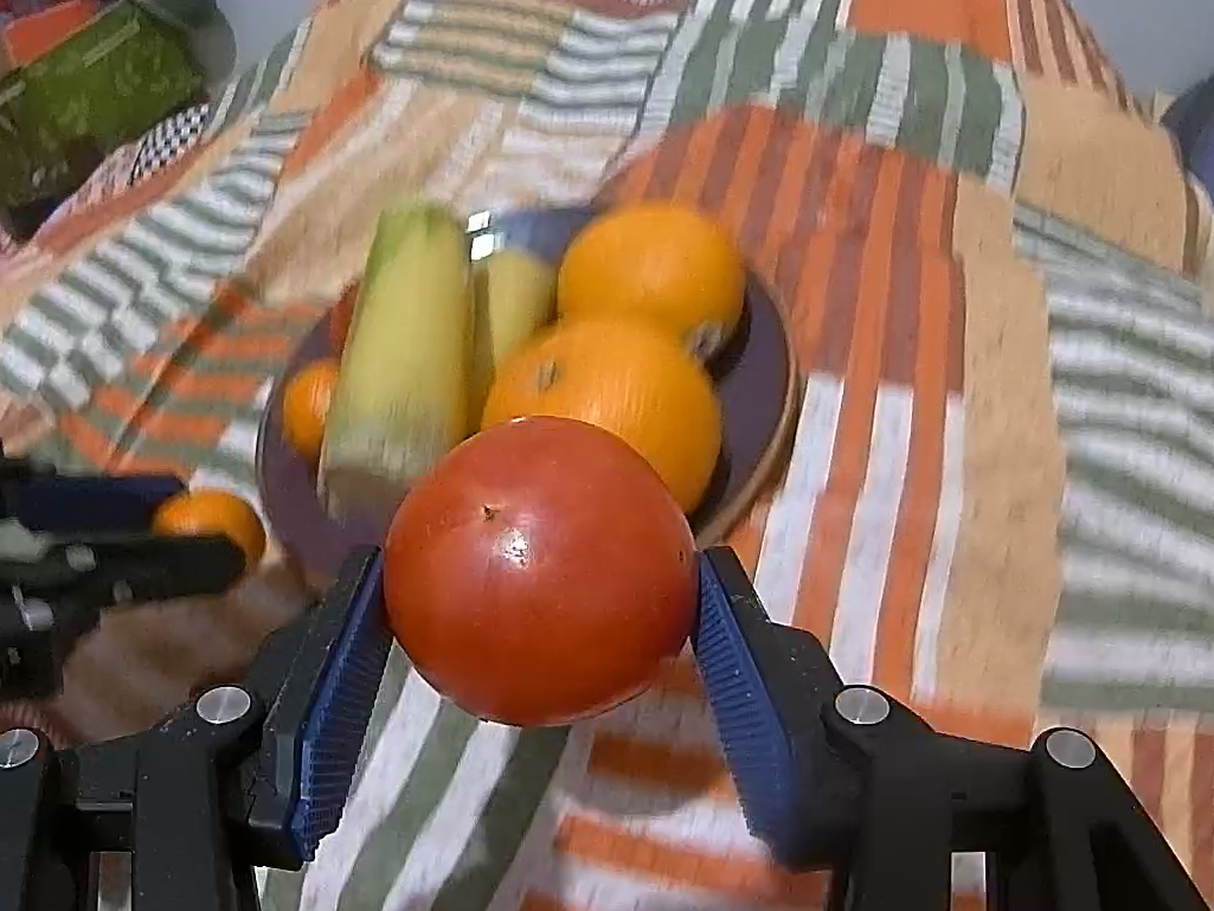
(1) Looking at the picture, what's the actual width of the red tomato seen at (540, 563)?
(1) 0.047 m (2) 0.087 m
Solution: (1)
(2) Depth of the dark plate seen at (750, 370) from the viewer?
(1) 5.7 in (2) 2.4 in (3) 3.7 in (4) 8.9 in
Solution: (4)
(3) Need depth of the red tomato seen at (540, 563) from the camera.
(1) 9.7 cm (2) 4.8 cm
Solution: (1)
